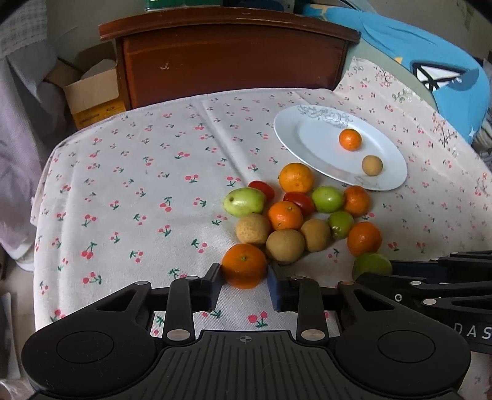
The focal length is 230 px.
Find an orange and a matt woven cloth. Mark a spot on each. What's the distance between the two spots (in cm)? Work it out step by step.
Orange: at (244, 266), depth ≈ 15.3 cm
Matt woven cloth: at (138, 191), depth ≈ 21.9 cm
Gap across the image ≈ 12.5 cm
Depth gap = 21.9 - 15.3 = 6.6 cm
Distance = √(gap across the image² + depth gap²) = √(12.5² + 6.6²) = 14.1 cm
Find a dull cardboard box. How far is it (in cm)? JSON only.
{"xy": [92, 92], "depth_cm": 35.2}
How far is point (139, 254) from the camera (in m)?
0.174
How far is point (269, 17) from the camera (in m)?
0.273
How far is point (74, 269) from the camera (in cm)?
15.4
